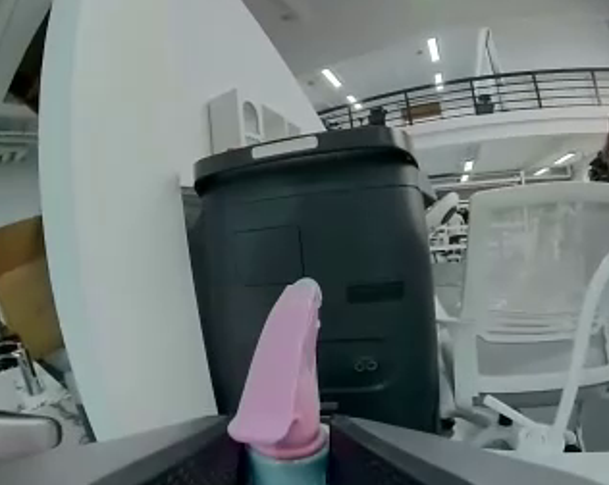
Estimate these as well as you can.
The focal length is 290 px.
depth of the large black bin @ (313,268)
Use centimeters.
59.7
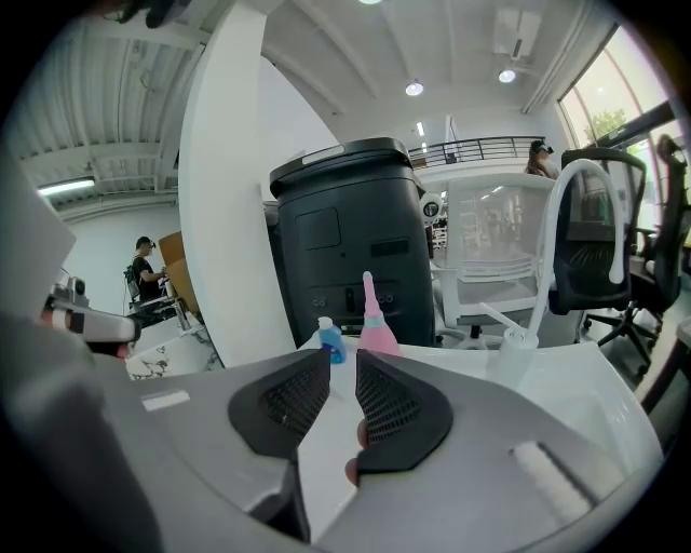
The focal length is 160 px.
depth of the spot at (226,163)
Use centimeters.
37.8
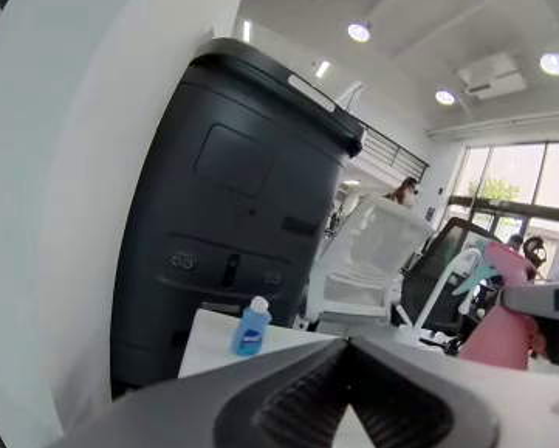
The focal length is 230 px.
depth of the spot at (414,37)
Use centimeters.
365.4
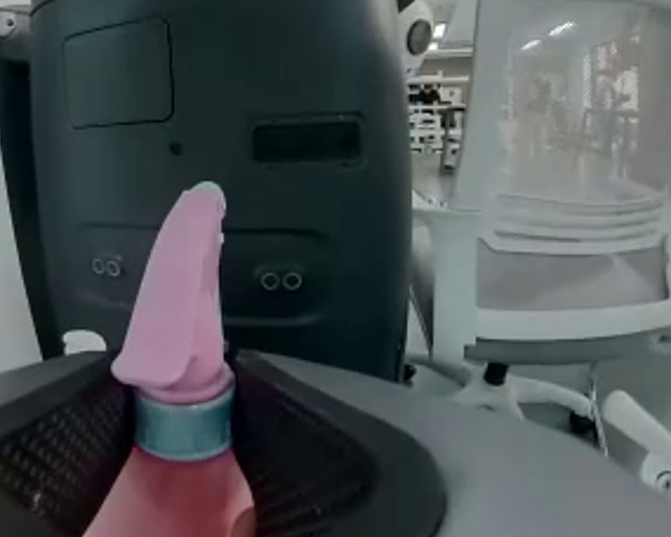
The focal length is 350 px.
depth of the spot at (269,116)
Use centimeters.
35.1
